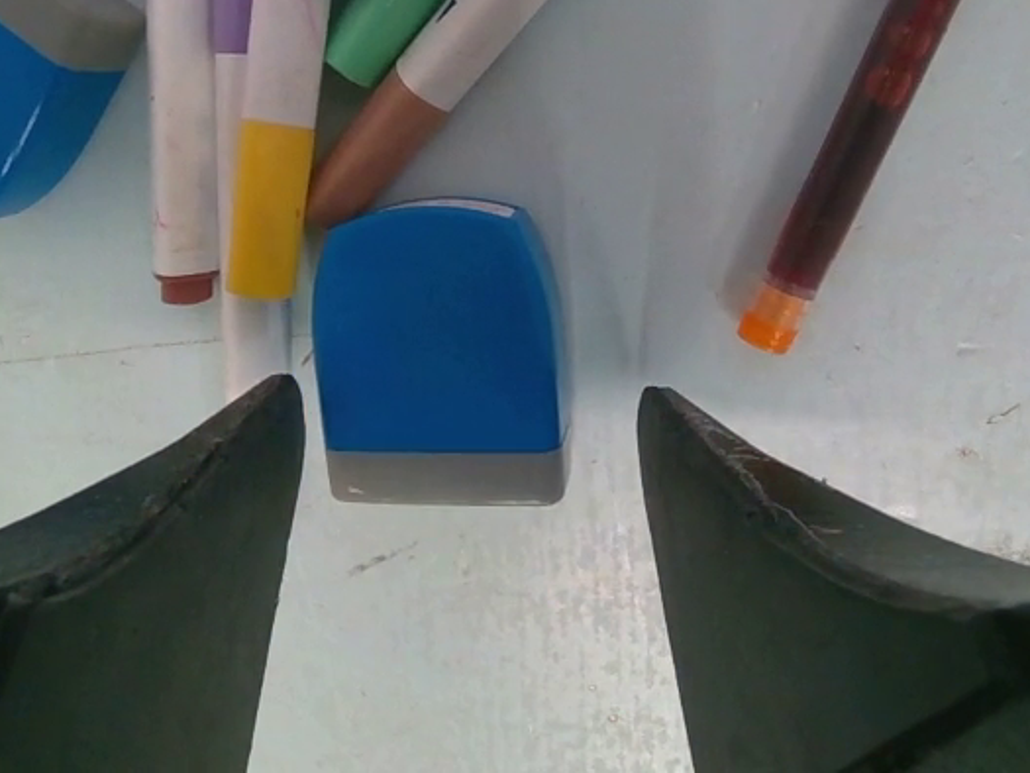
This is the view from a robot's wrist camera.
If a list named the blue block seen at 438,320 as the compact one and the brown-tipped marker seen at 393,146 as the bulky one, would the list contain an error?
Answer: Yes
Would moving the yellow-tipped marker seen at 269,175 a bit to the right, as the camera sees it, bring it sideways closer to the blue block seen at 438,320?
Answer: Yes
If only a small patch of counter is free, is the brown-tipped marker seen at 393,146 the worse one to put there rather than the blue block seen at 438,320?
Answer: No
Hit the yellow-tipped marker seen at 269,175 from its right side, as seen in the image: would it move toward the picture's middle?
Answer: No
